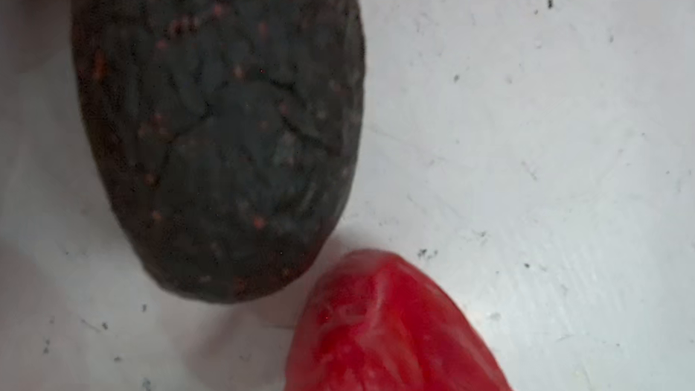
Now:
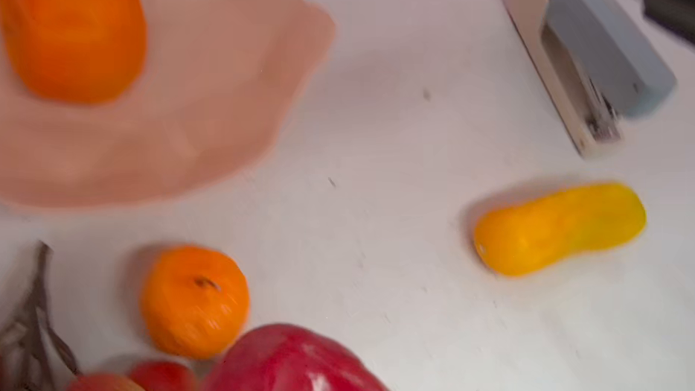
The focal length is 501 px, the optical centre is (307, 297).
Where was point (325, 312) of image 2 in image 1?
out of view
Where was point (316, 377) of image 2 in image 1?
moved
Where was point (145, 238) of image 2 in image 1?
out of view
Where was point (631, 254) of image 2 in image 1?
out of view
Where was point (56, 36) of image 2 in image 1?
out of view
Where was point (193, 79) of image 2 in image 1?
out of view
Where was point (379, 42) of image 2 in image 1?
out of view
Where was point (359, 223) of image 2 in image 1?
out of view
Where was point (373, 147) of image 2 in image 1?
out of view
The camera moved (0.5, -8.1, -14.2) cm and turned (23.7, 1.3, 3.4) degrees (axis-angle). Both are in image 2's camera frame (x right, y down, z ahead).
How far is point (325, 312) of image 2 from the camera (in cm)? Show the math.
In image 1: out of view, so can't triangulate
Depth by eye: about 30.3 cm
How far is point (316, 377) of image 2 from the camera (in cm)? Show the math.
In image 1: it moved, so can't triangulate
Depth by eye: about 8.4 cm
